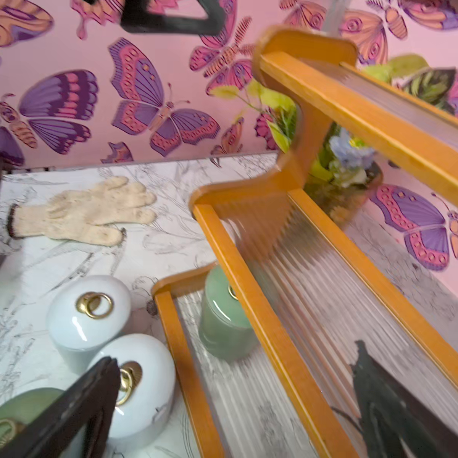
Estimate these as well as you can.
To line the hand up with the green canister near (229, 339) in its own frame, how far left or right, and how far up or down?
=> Left 7mm, then down 131mm
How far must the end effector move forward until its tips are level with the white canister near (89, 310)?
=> 117mm
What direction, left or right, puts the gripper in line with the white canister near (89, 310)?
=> Left
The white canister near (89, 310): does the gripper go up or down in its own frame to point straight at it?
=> Down
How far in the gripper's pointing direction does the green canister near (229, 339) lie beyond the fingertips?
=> 127mm
